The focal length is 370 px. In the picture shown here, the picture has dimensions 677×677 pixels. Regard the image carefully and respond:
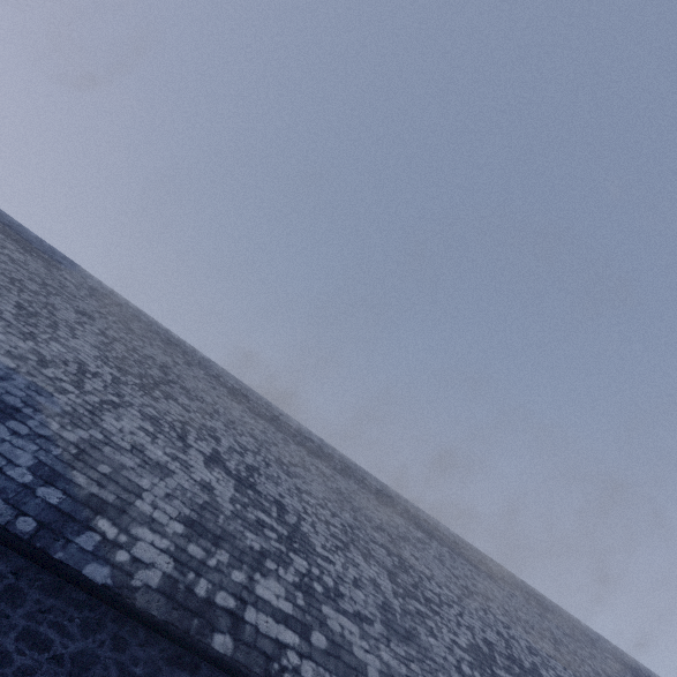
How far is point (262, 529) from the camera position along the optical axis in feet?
25.8

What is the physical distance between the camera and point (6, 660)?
14.5ft

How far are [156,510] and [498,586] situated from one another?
44.4 feet

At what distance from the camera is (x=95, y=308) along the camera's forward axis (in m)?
11.5

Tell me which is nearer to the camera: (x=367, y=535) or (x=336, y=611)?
(x=336, y=611)

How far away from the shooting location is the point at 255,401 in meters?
13.5

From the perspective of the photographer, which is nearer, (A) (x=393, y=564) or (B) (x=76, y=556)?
(B) (x=76, y=556)

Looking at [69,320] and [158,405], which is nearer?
[158,405]

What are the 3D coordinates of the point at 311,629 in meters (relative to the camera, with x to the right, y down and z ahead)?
(-0.47, 5.24, 6.47)

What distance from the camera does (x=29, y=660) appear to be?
4.50 meters

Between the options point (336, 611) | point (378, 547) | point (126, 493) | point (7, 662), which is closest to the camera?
point (7, 662)

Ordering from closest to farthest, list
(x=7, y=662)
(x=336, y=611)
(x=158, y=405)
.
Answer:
(x=7, y=662)
(x=336, y=611)
(x=158, y=405)

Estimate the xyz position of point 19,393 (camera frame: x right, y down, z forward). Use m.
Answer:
(-5.78, 1.04, 6.78)

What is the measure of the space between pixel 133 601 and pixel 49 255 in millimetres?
11965

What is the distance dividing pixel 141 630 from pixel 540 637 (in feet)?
44.5

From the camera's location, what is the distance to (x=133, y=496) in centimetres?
646

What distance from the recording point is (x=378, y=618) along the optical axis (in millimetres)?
7890

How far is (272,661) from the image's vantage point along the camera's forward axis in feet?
18.1

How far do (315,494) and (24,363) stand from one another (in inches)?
303

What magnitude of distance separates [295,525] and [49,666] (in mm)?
5010

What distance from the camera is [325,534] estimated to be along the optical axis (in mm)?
9338

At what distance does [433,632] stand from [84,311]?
41.6ft

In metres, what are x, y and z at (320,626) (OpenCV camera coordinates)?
(-0.33, 5.33, 6.63)
